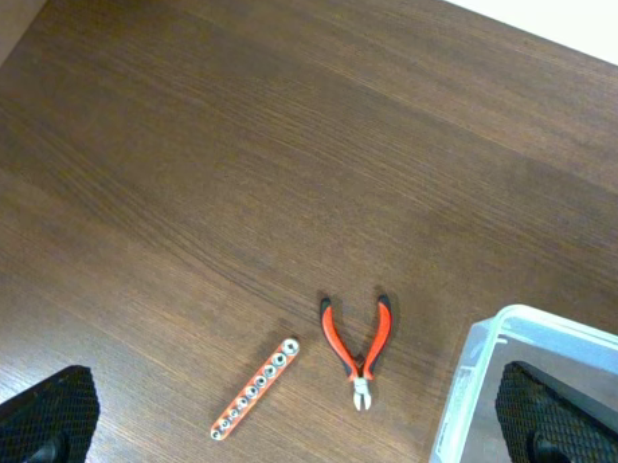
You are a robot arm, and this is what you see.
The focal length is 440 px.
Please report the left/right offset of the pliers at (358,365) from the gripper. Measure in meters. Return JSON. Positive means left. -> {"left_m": -0.057}
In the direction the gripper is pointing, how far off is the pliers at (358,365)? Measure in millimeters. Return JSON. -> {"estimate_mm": 260}
